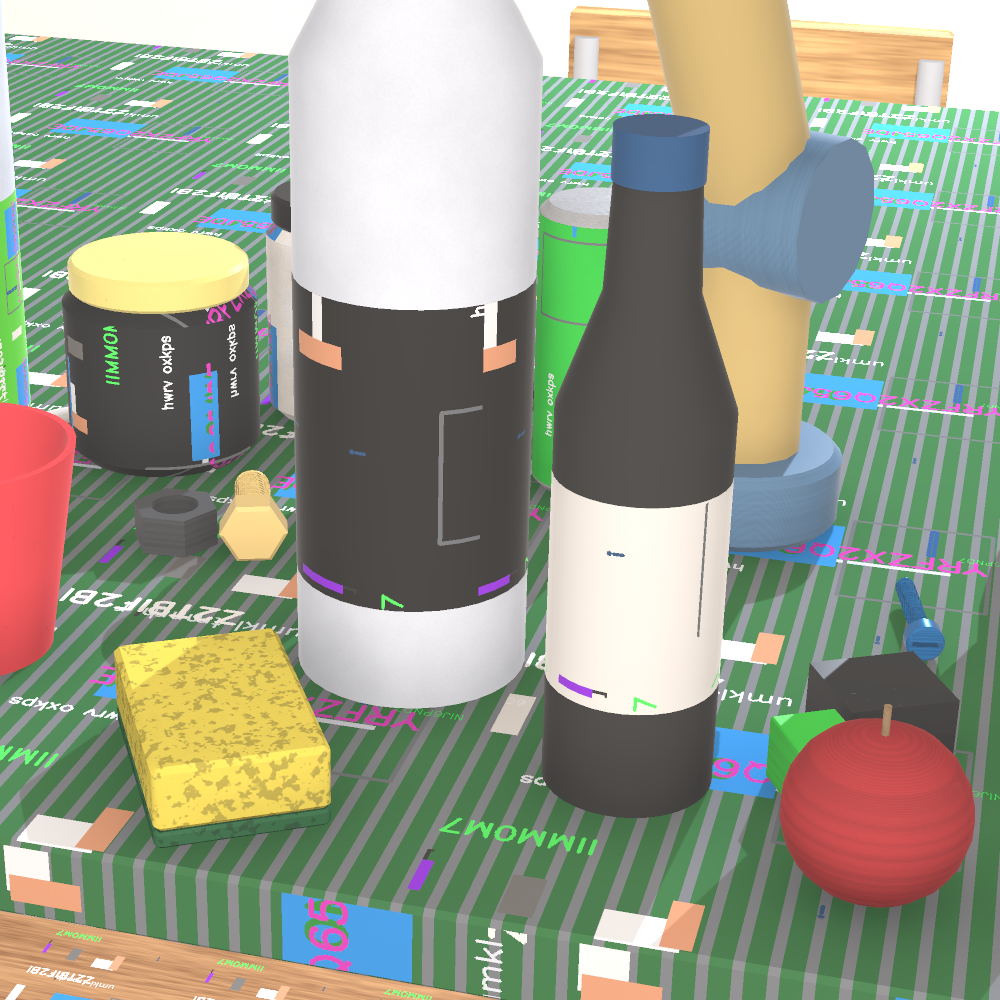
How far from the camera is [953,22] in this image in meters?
3.83

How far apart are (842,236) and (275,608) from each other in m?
0.28

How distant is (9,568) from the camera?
777 mm

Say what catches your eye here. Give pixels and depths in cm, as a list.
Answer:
- sponge (221, 738): 70.1 cm

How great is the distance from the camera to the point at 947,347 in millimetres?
1168

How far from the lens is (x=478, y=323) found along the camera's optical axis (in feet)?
2.40

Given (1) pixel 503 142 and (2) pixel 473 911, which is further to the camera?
(1) pixel 503 142

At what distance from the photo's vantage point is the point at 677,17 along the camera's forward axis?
0.81m

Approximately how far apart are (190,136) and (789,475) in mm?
788

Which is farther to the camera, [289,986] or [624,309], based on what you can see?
[289,986]

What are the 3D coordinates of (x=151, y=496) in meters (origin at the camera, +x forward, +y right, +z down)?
(0.914, -0.151, -0.002)

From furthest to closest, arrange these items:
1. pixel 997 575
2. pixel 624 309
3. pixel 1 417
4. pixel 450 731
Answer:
pixel 997 575 → pixel 1 417 → pixel 450 731 → pixel 624 309

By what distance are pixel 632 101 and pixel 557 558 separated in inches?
41.73

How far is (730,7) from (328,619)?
0.903 feet

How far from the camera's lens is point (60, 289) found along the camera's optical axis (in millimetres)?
1226

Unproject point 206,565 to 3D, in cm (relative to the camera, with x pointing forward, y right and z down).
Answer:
(89.2, -12.4, 2.8)

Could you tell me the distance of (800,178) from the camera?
0.85m

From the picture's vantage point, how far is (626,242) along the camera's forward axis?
656 mm
